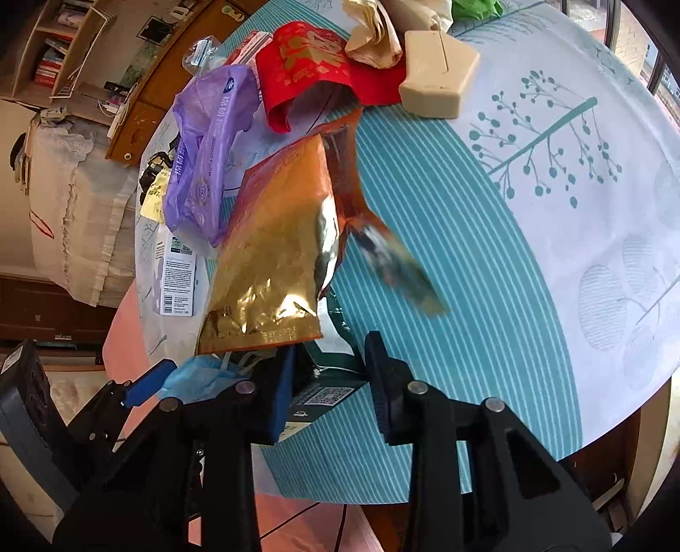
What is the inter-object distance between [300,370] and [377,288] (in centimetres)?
5.8

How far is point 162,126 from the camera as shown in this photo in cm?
38.7

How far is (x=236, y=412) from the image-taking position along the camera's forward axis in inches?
2.52

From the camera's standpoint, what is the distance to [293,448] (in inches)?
5.94

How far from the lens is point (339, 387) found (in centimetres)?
10.3

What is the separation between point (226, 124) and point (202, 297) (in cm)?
15.1

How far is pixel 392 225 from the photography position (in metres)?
0.130

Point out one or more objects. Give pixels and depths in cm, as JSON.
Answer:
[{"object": "dark green box", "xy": [326, 385], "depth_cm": 9.8}, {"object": "beige box", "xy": [437, 78], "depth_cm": 9.6}, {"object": "teal striped runner", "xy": [424, 212], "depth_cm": 12.1}, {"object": "red packet", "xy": [306, 68], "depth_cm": 11.1}, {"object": "gold foil pouch", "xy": [272, 255], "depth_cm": 9.1}]

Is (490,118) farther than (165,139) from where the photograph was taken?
No

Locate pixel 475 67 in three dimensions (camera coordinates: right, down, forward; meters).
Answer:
(0.071, -0.101, 0.087)

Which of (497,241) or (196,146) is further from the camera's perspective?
(196,146)

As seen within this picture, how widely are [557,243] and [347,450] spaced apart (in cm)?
15.9

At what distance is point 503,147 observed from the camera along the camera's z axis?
10.0 cm

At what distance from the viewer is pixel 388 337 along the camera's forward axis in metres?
0.126

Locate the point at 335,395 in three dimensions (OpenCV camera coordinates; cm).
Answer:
(0.1, 5.6, 10.7)

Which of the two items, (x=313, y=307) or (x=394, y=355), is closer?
(x=313, y=307)

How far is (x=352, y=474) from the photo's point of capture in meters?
0.126

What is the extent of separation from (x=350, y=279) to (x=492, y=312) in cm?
7.5
